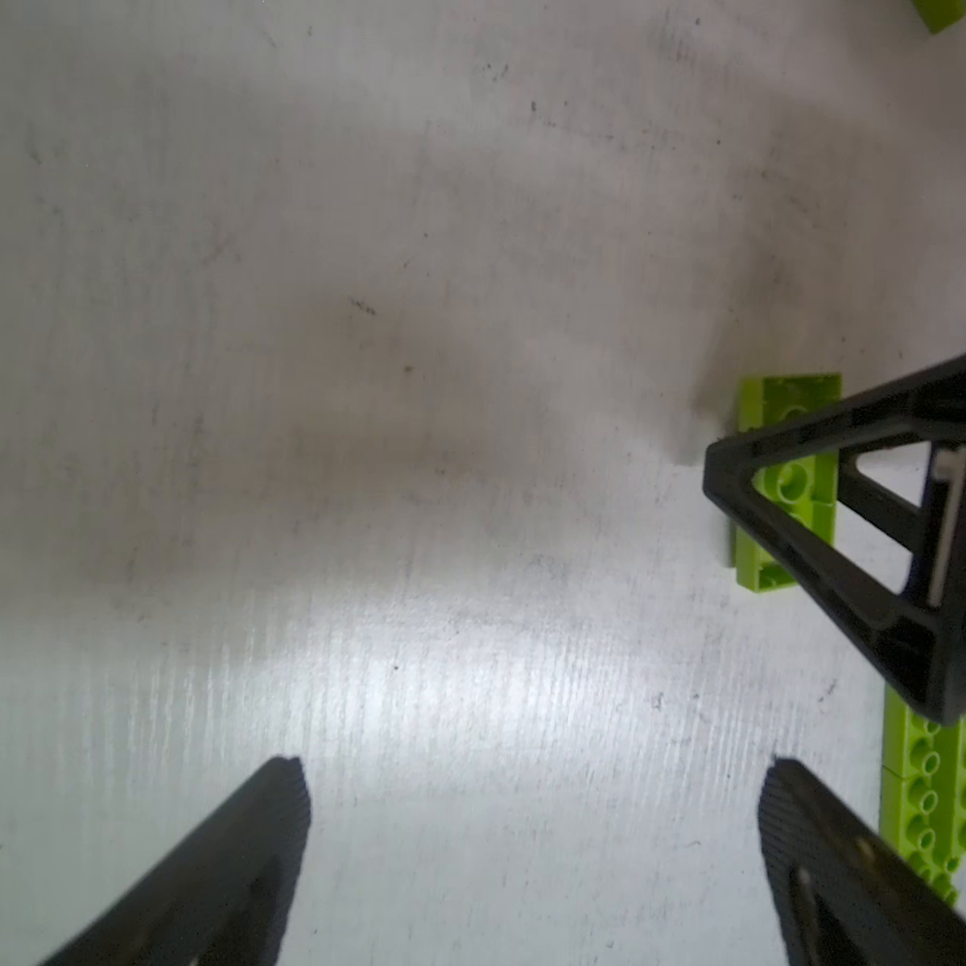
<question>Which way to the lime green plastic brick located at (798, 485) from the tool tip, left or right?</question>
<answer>right</answer>
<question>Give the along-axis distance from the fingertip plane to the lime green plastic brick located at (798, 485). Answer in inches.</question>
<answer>roughly 3.3 in</answer>
